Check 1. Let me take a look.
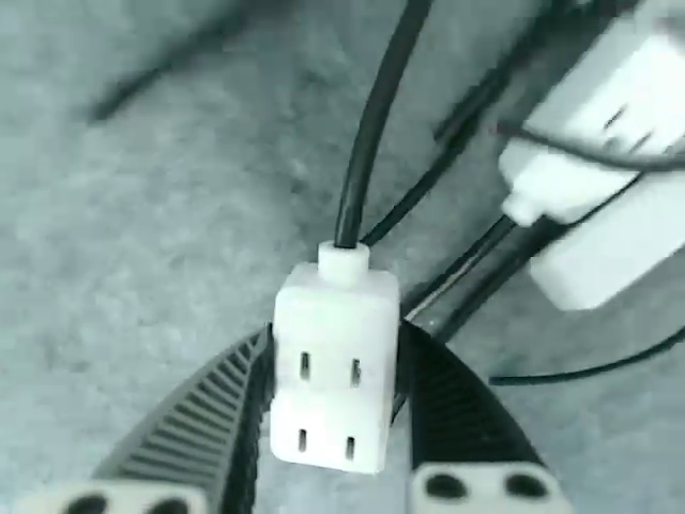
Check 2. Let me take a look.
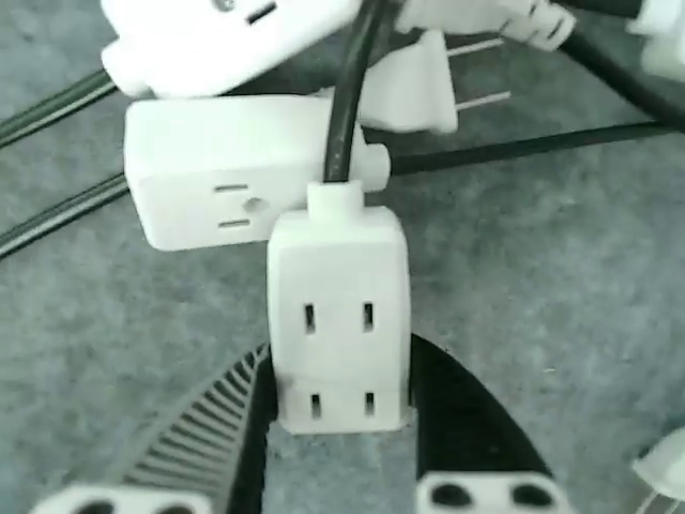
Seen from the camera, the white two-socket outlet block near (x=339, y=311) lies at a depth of 107 mm.
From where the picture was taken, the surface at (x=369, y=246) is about 103 mm away.
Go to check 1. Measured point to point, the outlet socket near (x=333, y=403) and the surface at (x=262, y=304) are 79 mm apart.
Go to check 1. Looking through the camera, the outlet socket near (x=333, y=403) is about 117 mm away.
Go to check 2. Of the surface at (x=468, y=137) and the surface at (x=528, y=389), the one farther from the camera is the surface at (x=528, y=389).
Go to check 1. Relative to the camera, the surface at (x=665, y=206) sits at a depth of 146 mm.
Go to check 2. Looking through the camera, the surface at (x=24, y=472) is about 178 mm away.
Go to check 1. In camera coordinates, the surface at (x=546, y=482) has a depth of 75 mm.
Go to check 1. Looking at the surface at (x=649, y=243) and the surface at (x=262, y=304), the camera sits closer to the surface at (x=649, y=243).
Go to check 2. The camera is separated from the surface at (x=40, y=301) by 150 mm.
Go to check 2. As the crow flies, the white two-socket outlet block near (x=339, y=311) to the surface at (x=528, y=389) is 117 mm.
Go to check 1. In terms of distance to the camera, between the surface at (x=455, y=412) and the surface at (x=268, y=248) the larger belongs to the surface at (x=268, y=248).
